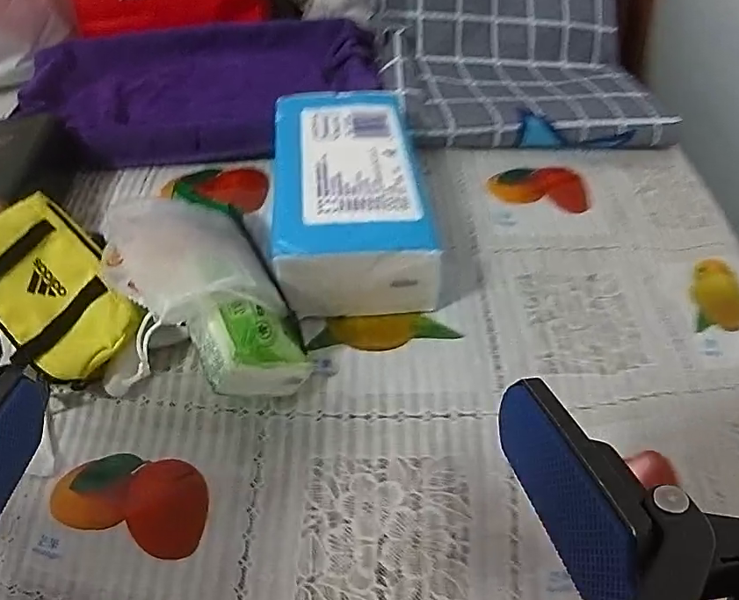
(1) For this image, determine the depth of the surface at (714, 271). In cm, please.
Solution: 34.2 cm
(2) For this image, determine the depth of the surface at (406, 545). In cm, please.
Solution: 23.2 cm
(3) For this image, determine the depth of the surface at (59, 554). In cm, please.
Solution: 21.3 cm
